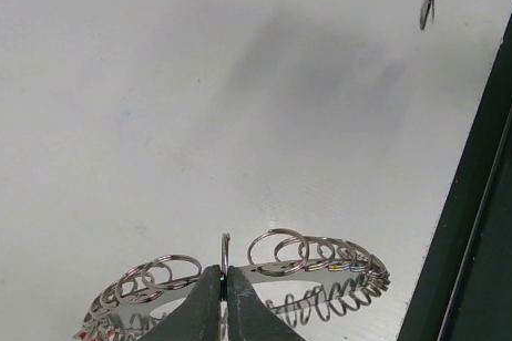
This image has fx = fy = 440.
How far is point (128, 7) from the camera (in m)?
0.454
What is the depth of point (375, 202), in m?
0.387
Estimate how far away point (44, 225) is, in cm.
36.4
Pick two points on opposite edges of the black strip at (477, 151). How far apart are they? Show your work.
Physical size ≈ 3.1 cm
Edge pixels: (464, 147), (494, 158)
Size in the image = √((494 − 464)² + (158 − 147)²) = 32 px
